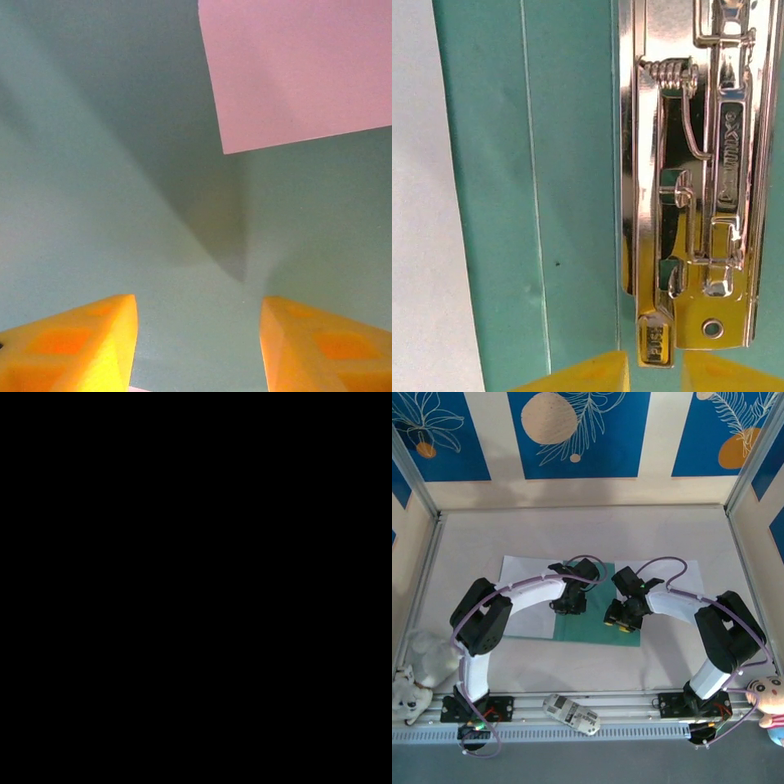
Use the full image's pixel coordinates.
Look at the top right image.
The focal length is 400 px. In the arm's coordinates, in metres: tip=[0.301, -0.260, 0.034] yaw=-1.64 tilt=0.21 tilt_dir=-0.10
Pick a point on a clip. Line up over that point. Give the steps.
Clip: at (703, 184)
Going straight down, the gripper lands at: (654, 365)
Error right in the image ≈ 0.011 m
Error up in the image ≈ 0.044 m
Image right, in the arm's axes = (cos(yaw), sin(yaw)) = (cos(-1.64), sin(-1.64)) = (-0.069, -0.998)
Image up, in the arm's axes = (-sin(yaw), cos(yaw)) = (0.998, -0.069)
Move = error right * image right + error up * image up = 0.011 * (-0.069, -0.998) + 0.044 * (0.998, -0.069) = (0.043, -0.014) m
Goal = tip + move = (0.301, -0.260) + (0.043, -0.014) = (0.344, -0.274) m
Distance to move = sqrt(0.043^2 + (-0.014)^2) = 0.045 m
Already lined up (within 0.02 m)? 0.045 >= 0.02, so no
